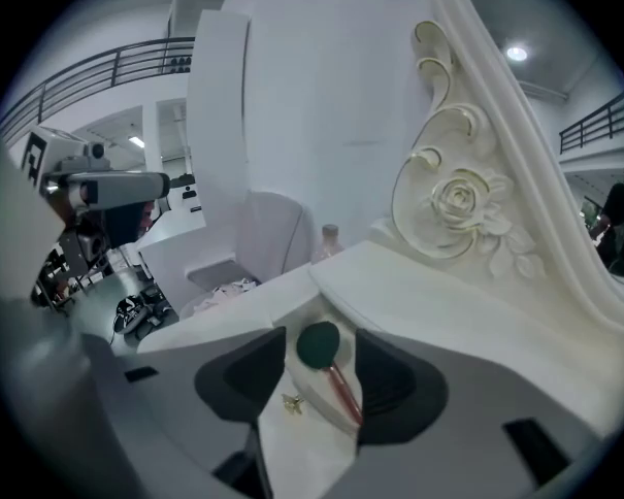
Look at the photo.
| the point at (217, 154) distance from lens | 0.575 meters |
| sensor-to-point at (207, 243) distance | 0.687 meters |
| the point at (381, 176) vs the point at (336, 286) closest | the point at (336, 286) |
